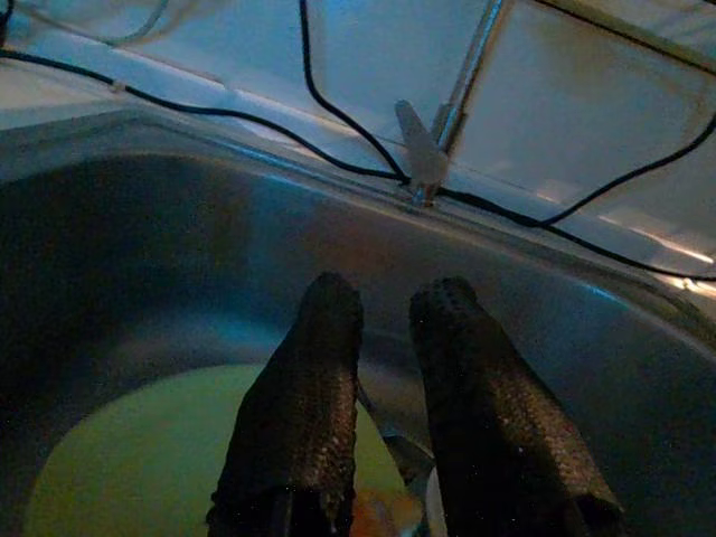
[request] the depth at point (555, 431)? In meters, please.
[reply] 0.061 m
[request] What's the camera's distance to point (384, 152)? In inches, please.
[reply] 17.5 in
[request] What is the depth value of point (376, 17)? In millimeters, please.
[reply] 400 mm
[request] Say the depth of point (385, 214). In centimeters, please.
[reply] 39.3 cm
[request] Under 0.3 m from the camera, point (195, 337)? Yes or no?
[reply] no
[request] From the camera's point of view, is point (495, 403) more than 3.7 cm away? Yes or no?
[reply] yes
